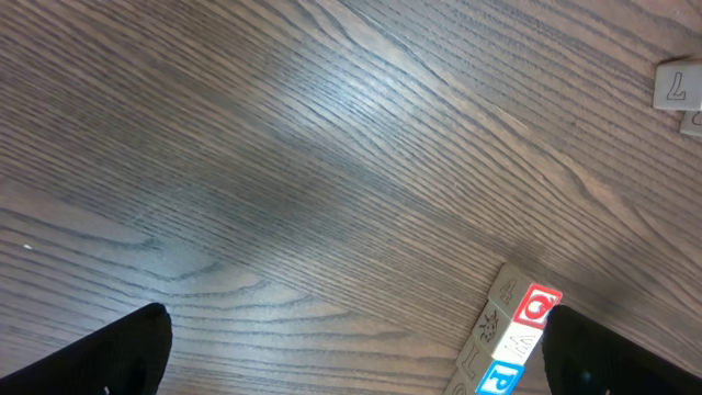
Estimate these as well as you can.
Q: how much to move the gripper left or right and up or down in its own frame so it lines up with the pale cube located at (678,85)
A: right: 21.2 cm and up: 3.7 cm
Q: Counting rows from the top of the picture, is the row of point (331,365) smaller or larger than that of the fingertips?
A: larger
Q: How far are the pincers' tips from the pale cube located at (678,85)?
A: roughly 27.3 cm
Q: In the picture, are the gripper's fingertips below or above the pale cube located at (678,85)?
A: below
